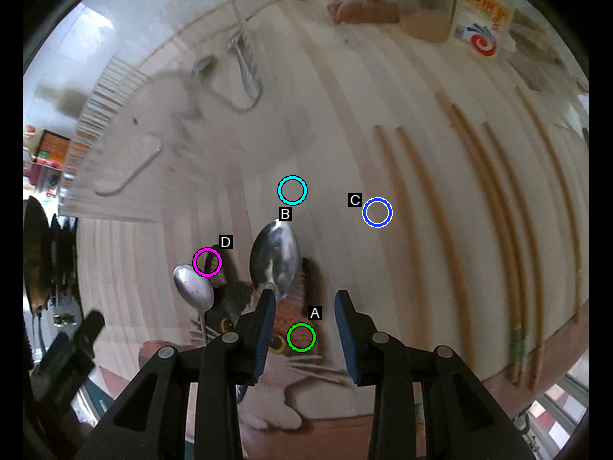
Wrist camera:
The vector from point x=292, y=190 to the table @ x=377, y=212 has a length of 2.0 inches.
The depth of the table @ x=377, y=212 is 4.5 inches.
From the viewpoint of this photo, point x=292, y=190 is 5.0 inches away.
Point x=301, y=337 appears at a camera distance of 4.7 inches.
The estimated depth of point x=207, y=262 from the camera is 5.5 inches.
